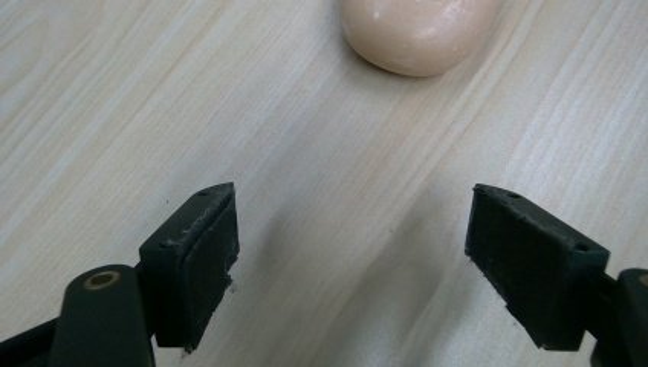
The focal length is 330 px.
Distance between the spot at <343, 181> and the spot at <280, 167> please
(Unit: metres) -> 0.025
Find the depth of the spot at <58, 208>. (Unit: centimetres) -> 12.7
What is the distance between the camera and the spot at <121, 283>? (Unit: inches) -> 2.4
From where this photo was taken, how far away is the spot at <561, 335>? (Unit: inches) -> 2.6
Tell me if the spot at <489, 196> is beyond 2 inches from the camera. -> yep
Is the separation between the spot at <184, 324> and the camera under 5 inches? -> yep
